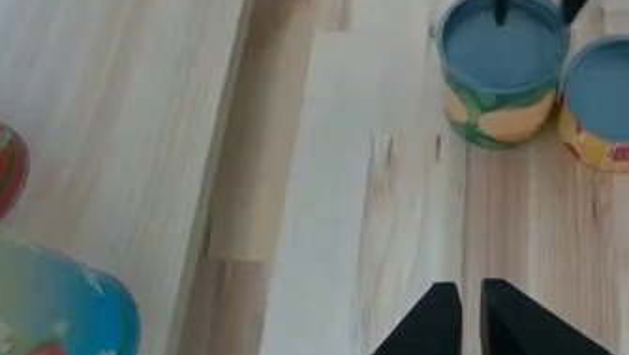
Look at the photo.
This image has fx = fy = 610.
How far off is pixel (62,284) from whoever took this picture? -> 0.237 metres
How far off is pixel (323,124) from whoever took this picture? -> 0.358 metres
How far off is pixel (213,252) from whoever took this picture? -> 0.340 metres
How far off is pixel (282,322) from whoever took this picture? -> 0.315 metres
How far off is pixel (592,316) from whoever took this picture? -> 0.278 metres
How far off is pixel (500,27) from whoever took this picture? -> 0.286 metres
